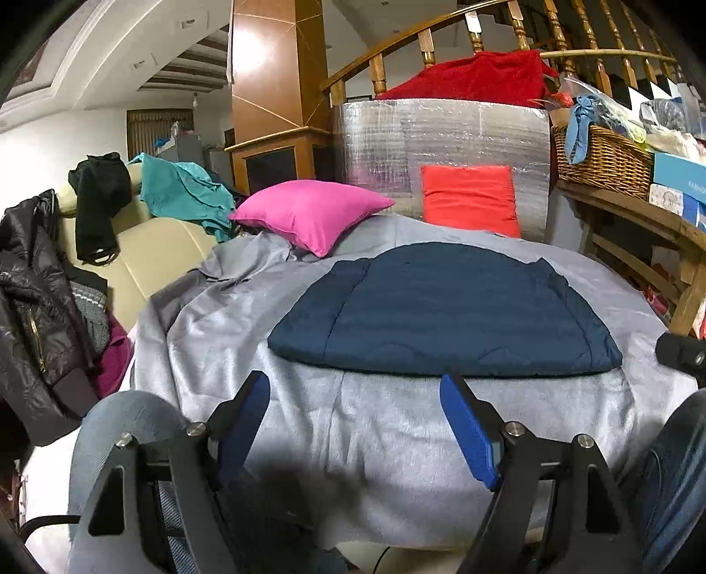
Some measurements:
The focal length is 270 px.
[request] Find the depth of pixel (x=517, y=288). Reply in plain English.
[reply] It's 36.1cm away.
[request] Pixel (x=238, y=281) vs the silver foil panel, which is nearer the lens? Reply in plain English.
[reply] pixel (x=238, y=281)
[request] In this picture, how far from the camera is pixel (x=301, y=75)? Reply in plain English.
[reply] The depth is 84.6cm.
